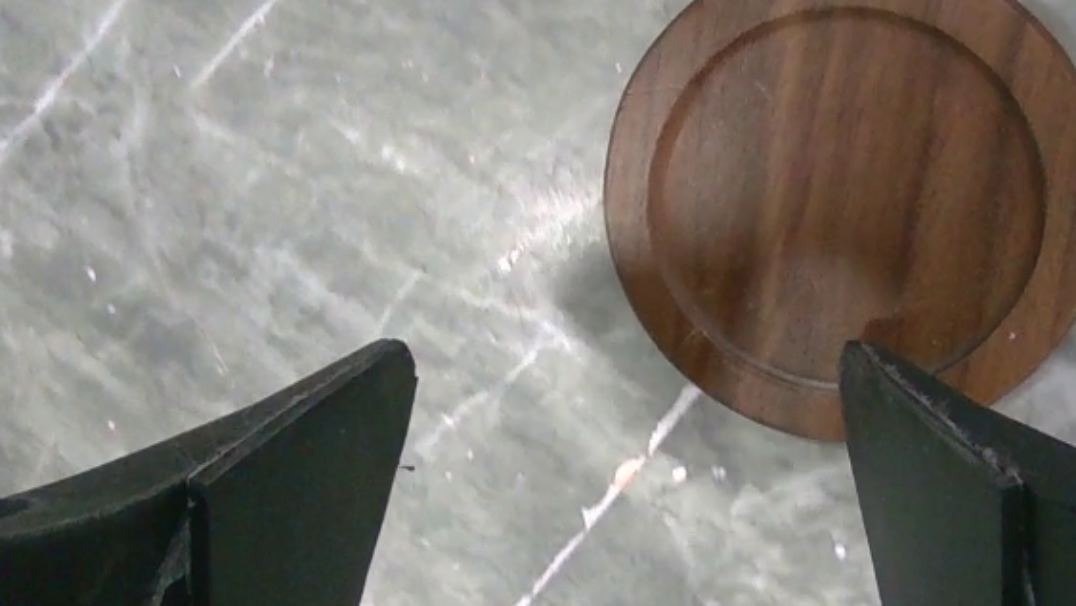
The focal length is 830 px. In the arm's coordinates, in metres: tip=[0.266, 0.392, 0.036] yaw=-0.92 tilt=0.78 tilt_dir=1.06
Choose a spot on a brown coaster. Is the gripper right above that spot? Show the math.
Brown coaster: pixel (859, 176)
Going straight down, the gripper lands at: (664, 332)
Gap right in the picture ≈ 0.037 m
Gap up in the picture ≈ 0.032 m
Picture right, in the arm's axes = (cos(yaw), sin(yaw)) = (cos(-0.92), sin(-0.92)) = (0.606, -0.796)
Picture up, in the arm's axes = (-sin(yaw), cos(yaw)) = (0.796, 0.606)
Move = gap right × picture right + gap up × picture up = 0.037 × (0.606, -0.796) + 0.032 × (0.796, 0.606) = (0.048, -0.010) m
Goal = tip + move = (0.266, 0.392) + (0.048, -0.010) = (0.314, 0.382) m
Distance to move = √(0.048² + (-0.010)²) = 0.049 m
Lined up (within 0.02 m)? 0.049 ≥ 0.02, so no
